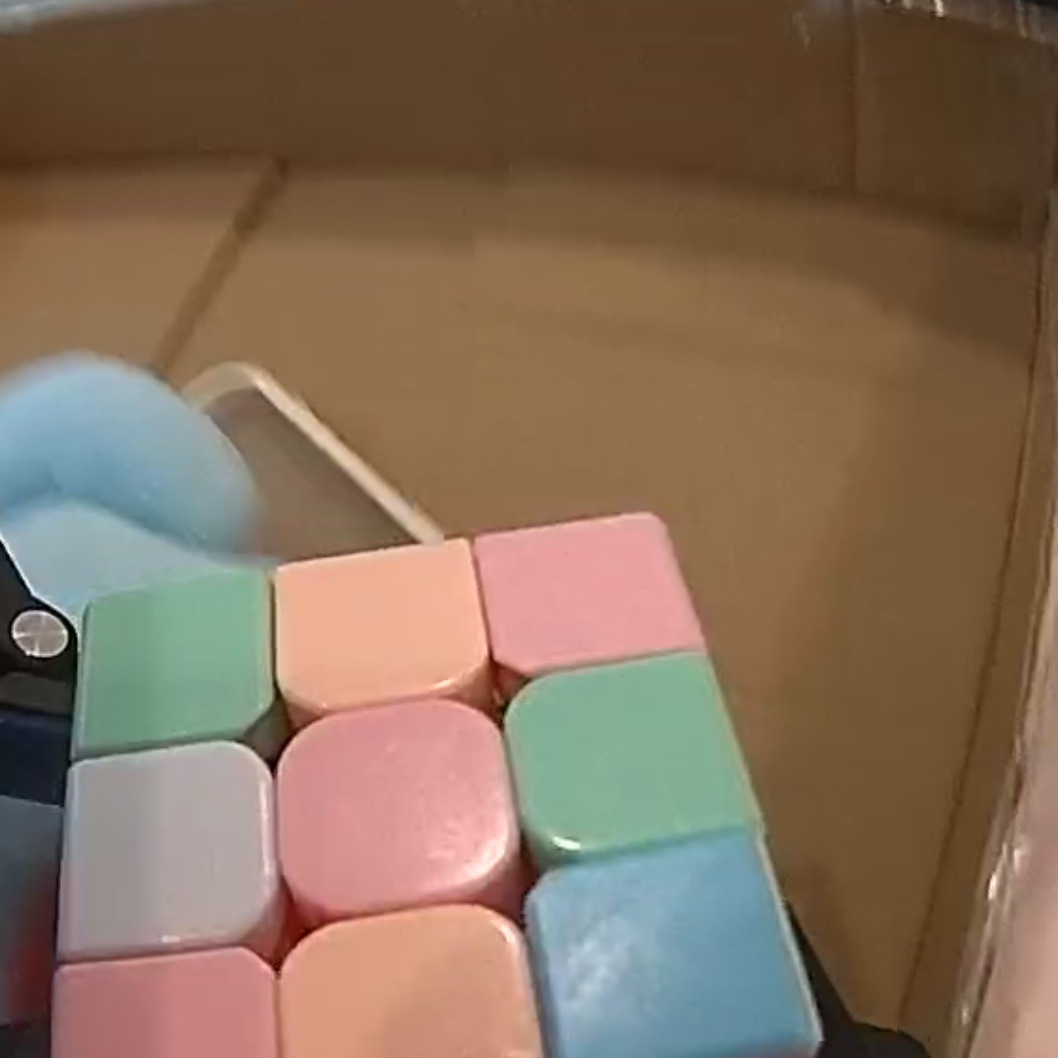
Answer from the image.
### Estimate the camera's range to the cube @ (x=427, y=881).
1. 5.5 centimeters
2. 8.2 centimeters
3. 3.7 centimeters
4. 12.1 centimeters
2.

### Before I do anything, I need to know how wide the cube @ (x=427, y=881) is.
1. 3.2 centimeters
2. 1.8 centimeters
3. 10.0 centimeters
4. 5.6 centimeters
2.

